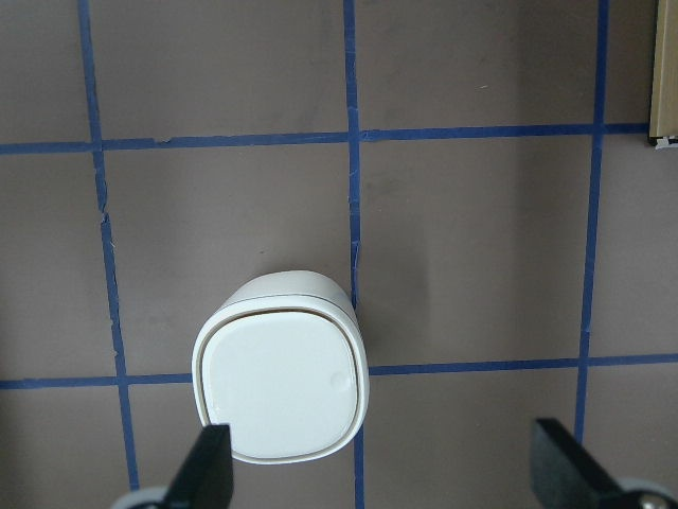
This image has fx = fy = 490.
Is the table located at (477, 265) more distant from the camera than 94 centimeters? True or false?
False
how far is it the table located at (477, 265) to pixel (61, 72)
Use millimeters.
429
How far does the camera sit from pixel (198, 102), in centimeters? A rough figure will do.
45
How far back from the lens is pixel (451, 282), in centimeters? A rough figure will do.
49
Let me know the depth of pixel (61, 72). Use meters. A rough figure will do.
0.44
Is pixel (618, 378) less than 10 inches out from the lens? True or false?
False
